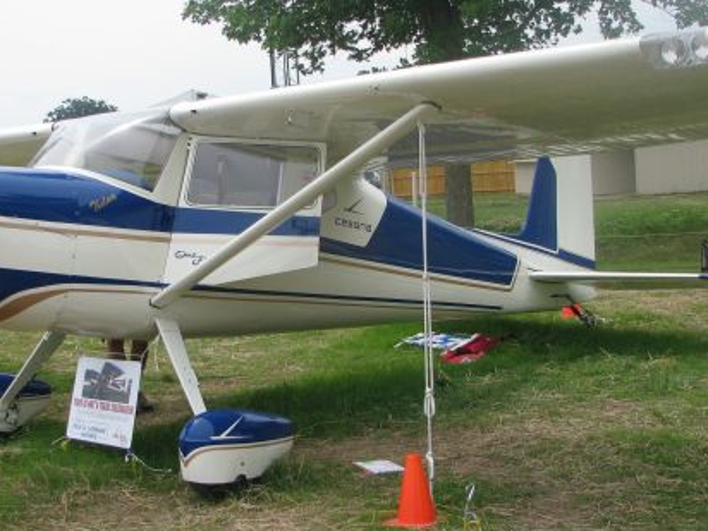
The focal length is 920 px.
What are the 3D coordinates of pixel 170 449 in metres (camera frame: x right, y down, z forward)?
(-1.23, 1.23, 6.14)

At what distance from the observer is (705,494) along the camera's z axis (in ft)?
16.4

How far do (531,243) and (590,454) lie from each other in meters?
3.39

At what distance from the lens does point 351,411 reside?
722 cm

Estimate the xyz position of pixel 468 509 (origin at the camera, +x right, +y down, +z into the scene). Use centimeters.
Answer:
(57, 122, 474)

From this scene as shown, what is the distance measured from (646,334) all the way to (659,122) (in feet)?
13.8

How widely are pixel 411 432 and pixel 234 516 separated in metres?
2.06

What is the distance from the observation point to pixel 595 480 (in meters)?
5.31

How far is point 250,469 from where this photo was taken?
5182 mm

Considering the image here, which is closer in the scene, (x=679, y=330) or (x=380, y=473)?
(x=380, y=473)

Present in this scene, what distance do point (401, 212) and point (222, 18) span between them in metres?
8.66

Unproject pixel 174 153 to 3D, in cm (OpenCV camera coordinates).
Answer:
(-115, -72, 580)

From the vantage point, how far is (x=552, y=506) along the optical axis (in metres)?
4.89

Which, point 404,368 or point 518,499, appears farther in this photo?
point 404,368

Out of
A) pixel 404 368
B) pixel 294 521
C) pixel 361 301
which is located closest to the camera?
pixel 294 521

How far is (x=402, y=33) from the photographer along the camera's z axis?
46.6 ft

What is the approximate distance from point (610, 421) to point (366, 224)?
2194 mm

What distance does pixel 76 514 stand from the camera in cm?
486

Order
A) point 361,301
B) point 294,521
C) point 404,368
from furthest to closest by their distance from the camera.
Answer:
point 404,368, point 361,301, point 294,521

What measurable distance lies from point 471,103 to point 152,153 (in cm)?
203

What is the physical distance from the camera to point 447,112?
5375 millimetres

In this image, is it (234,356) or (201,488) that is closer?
(201,488)

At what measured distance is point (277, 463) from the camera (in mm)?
5673
